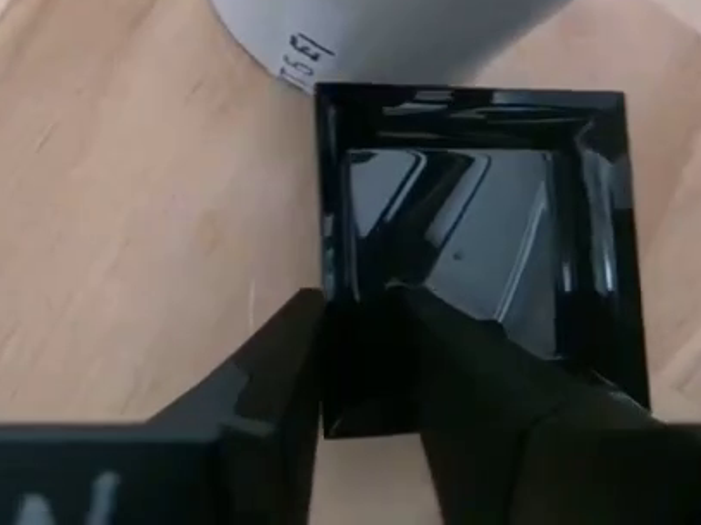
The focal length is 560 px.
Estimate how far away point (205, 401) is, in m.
0.063
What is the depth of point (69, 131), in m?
0.109
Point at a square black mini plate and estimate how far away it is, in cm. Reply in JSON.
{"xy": [479, 212], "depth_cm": 10.4}
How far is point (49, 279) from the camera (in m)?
0.106
